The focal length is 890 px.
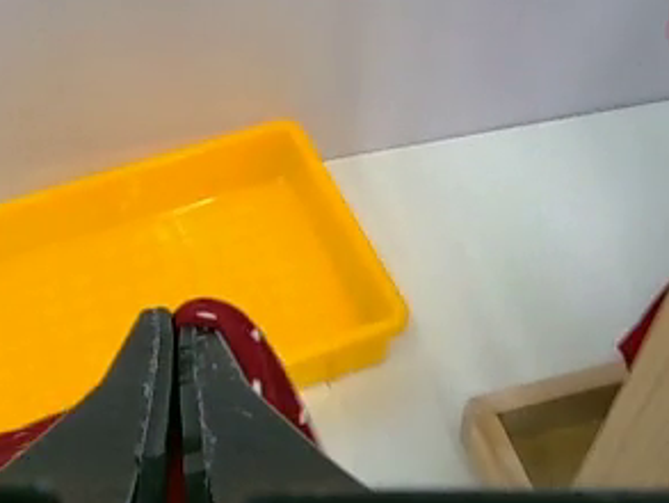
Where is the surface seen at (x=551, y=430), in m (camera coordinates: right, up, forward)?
(0.149, -0.125, 0.658)

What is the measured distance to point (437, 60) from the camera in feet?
2.606

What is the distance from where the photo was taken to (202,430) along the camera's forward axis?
0.092 m

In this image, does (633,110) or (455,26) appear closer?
(455,26)

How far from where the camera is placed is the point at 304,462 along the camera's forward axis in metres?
0.086

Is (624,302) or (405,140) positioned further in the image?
(405,140)

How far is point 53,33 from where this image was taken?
676 millimetres

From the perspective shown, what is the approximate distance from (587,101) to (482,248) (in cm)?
20.5

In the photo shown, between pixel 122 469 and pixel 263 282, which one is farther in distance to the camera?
pixel 263 282

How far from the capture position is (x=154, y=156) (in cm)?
78.8

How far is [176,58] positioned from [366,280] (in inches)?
9.41

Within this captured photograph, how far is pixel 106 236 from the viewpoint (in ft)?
2.585

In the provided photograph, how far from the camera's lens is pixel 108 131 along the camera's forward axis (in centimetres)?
76.5

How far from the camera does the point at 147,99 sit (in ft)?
2.456

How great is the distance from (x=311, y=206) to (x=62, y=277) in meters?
0.227

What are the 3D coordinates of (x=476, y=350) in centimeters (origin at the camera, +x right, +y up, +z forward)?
(10.6, -7.6, 71.3)

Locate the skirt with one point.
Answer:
(240, 344)

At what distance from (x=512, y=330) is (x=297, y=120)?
0.857 ft
